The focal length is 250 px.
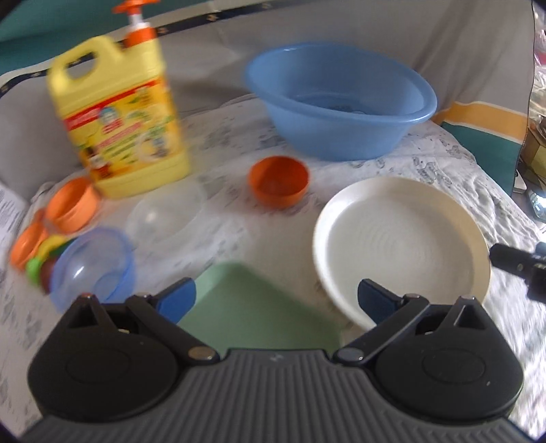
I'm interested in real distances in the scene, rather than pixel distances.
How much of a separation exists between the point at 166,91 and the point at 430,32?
1.590 ft

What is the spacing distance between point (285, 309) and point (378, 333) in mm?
137

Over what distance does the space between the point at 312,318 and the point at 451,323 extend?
0.132m

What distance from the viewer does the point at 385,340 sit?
0.214 ft

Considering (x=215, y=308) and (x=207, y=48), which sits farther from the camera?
(x=207, y=48)

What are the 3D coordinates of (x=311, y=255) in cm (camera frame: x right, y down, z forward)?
(3.4, 3.5, 23.7)

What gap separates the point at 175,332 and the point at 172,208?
0.739 ft

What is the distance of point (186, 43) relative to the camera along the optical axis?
1.110 ft

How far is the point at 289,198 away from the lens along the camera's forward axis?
24.9cm

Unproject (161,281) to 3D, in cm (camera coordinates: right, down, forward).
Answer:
(-11.2, 6.2, 22.8)

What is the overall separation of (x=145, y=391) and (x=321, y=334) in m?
0.162

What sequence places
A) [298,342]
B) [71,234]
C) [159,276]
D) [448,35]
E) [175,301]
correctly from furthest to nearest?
1. [448,35]
2. [71,234]
3. [159,276]
4. [298,342]
5. [175,301]

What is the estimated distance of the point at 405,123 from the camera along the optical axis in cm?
23.0

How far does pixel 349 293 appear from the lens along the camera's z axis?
0.208 meters

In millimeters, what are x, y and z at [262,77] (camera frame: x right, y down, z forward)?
(-18, -205, 325)

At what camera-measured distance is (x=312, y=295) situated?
0.692 feet

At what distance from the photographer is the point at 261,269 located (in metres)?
0.232

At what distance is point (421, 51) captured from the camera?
357mm

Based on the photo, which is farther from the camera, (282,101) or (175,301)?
(282,101)

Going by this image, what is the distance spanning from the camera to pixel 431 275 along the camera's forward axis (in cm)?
20.5

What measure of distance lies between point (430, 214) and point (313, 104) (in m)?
0.279

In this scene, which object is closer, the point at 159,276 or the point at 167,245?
the point at 159,276

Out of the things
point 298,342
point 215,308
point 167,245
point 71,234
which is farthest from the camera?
point 71,234
